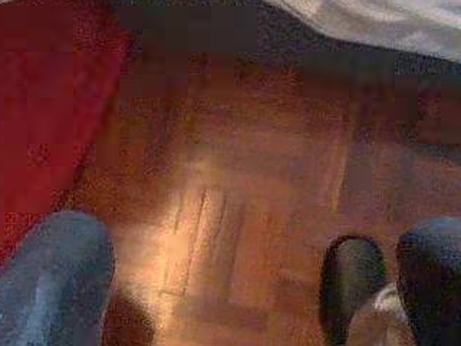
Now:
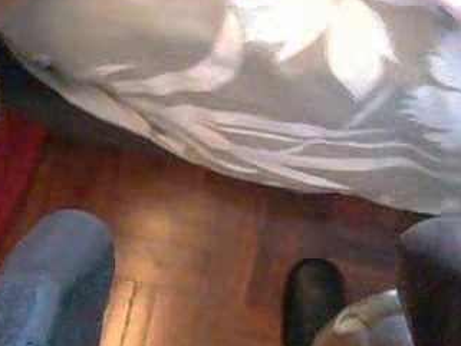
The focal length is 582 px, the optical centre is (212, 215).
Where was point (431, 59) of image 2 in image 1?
out of view
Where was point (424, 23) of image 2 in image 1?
out of view
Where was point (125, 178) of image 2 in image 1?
[207, 85]
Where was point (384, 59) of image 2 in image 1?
out of view
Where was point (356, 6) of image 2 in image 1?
out of view
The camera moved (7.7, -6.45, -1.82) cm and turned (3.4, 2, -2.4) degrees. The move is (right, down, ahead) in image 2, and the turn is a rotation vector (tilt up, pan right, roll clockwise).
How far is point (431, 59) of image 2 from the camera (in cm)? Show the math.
Same point in image 1: out of view, so can't triangulate
Depth ≈ 26.1 cm
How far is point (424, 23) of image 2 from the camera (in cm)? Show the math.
Same point in image 1: out of view, so can't triangulate
Depth ≈ 25.1 cm
